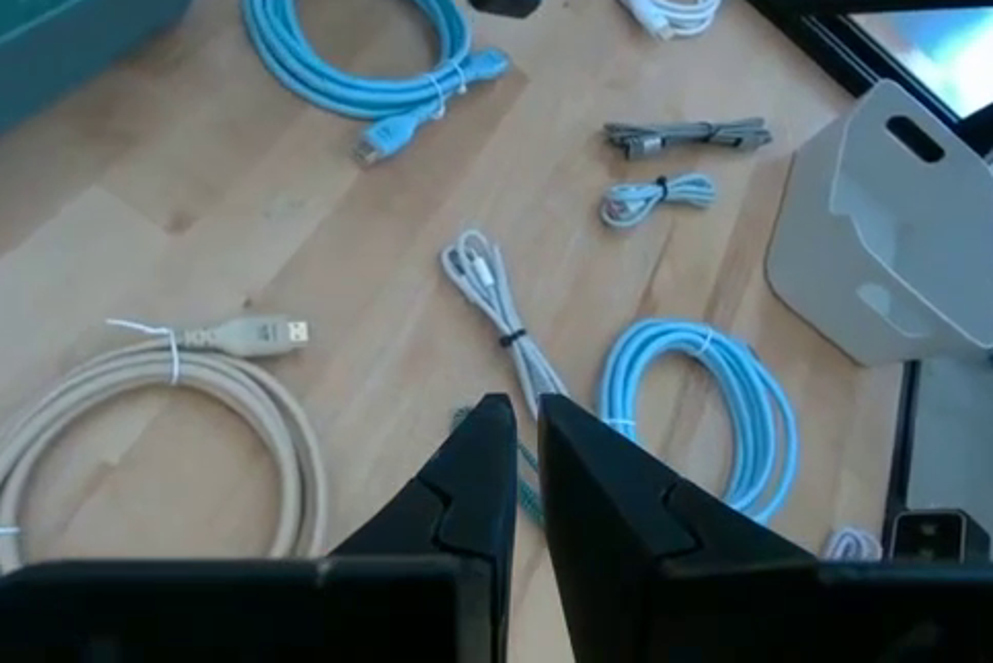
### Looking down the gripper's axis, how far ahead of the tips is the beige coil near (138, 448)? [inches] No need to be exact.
~6 inches

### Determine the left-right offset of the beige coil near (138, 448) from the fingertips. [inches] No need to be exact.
6 inches to the left

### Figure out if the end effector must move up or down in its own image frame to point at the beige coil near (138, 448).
down

